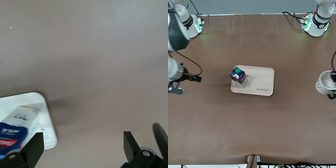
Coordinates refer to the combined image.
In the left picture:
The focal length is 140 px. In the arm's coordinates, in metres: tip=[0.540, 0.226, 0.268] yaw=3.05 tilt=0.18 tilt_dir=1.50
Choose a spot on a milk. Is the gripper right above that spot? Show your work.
Milk: at (4, 134)
Spot straight below the gripper: (87, 78)
Error right in the picture ≈ -0.185 m
Error up in the picture ≈ -0.087 m
Picture right, in the arm's axes = (cos(yaw), sin(yaw)) = (cos(3.05), sin(3.05)) = (-0.996, 0.091)
Picture up, in the arm's axes = (-sin(yaw), cos(yaw)) = (-0.091, -0.996)
Move = error right × picture right + error up × picture up = -0.185 × (-0.996, 0.091) + (-0.087) × (-0.091, -0.996) = (0.192, 0.070) m
Goal = tip + move = (0.540, 0.226) + (0.192, 0.070) = (0.732, 0.296) m
Length of the move = √(0.192² + 0.070²) = 0.204 m
Lined up (within 0.02 m)? 0.204 ≥ 0.02, so no
